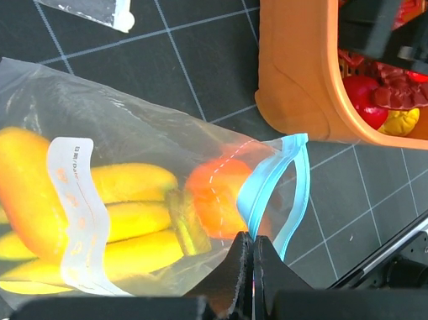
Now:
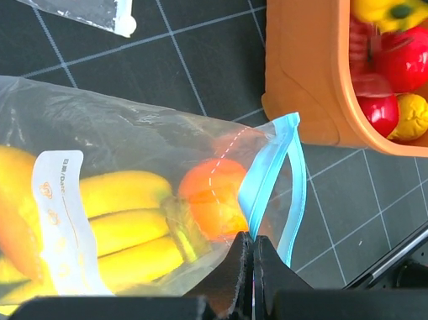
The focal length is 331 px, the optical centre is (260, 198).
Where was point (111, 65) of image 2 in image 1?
[109, 59]
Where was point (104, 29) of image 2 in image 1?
[103, 24]
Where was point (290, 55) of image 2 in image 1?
[283, 51]
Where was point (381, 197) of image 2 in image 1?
[371, 194]
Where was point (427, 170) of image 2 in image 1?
[415, 169]
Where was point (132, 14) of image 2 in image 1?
[130, 11]
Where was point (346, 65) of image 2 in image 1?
[336, 58]
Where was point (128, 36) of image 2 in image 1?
[126, 31]
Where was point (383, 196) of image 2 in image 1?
[372, 192]
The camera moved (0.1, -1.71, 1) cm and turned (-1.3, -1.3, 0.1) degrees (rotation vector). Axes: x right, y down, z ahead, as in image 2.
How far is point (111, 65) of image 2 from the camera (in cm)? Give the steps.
In image 1: (109, 59)
Lens distortion: small
Without the rotation = (109, 59) rotated by (1.3, 1.3, -0.1) degrees = (116, 52)
Disparity in y = 52 - 65 = -13 px
Pixels from centre = 52 - 198 = -146 px
Depth = (focal length · move down - pixels from centre · move ahead) / disparity = (331 · (-1.71) - (-146) · 1) / (-13) = (-566.01 - (-146)) / (-13) = -420.01 / (-13) = 32.3 cm
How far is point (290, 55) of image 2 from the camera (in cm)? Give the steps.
In image 1: (283, 51)
Lens distortion: small
Without the rotation = (283, 51) rotated by (1.3, 1.3, -0.1) degrees = (291, 42)
Disparity in y = 42 - 55 = -13 px
Pixels from centre = 42 - 198 = -156 px
Depth = (focal length · move down - pixels from centre · move ahead) / disparity = (331 · (-1.71) - (-156) · 1) / (-13) = (-566.01 - (-156)) / (-13) = -410.01 / (-13) = 31.5 cm
